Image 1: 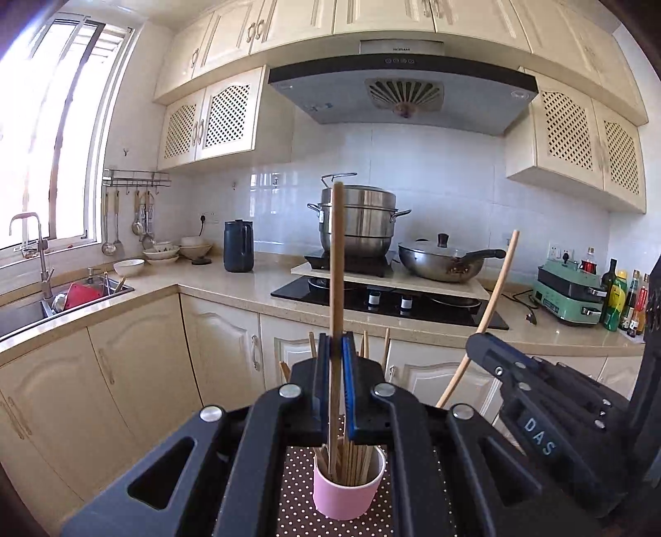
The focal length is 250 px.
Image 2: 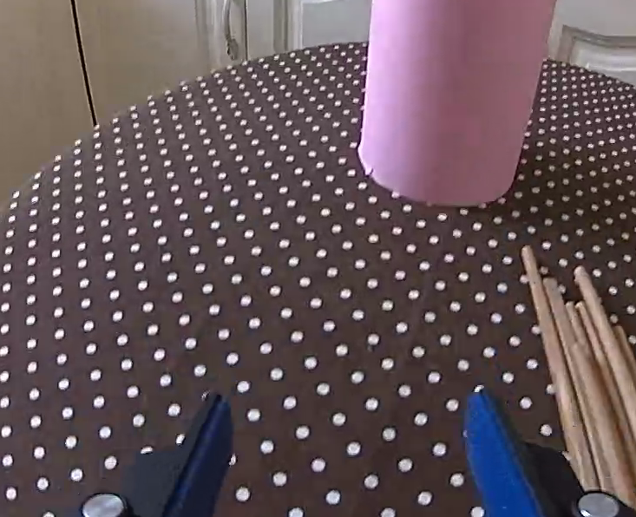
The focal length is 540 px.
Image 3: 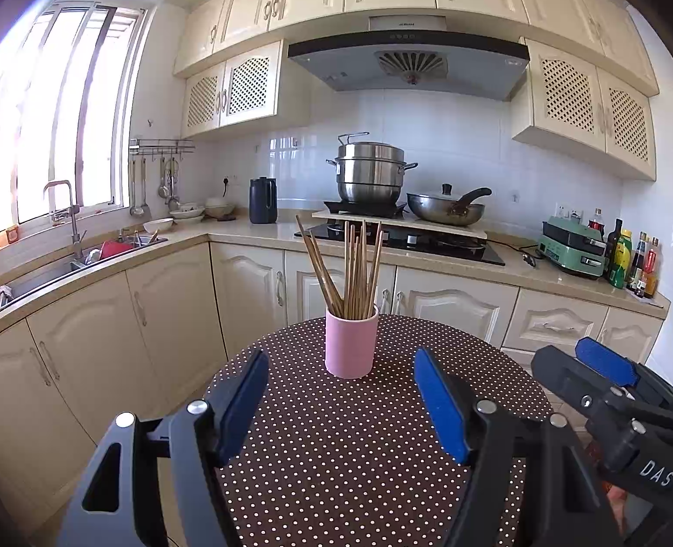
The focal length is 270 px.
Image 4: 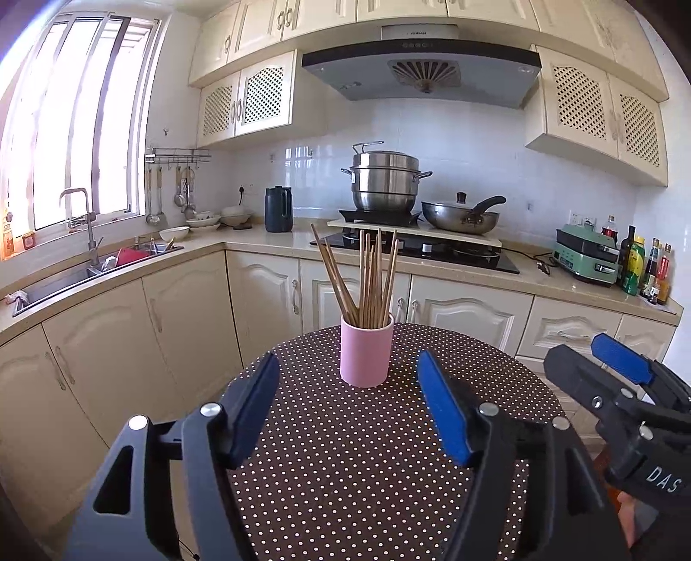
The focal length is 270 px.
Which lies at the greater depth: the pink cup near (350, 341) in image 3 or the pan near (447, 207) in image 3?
pan
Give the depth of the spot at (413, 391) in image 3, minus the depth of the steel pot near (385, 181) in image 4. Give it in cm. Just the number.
-56.2
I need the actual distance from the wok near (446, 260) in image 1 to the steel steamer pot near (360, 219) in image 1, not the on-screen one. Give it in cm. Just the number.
30.7
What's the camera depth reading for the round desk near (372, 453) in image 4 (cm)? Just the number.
28.8
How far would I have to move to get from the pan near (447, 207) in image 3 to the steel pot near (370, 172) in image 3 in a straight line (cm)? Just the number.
31.4
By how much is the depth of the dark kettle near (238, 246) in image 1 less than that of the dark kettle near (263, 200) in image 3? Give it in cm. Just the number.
17.5
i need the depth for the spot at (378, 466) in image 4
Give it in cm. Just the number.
27.0
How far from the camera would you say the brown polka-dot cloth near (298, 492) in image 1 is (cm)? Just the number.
26.4
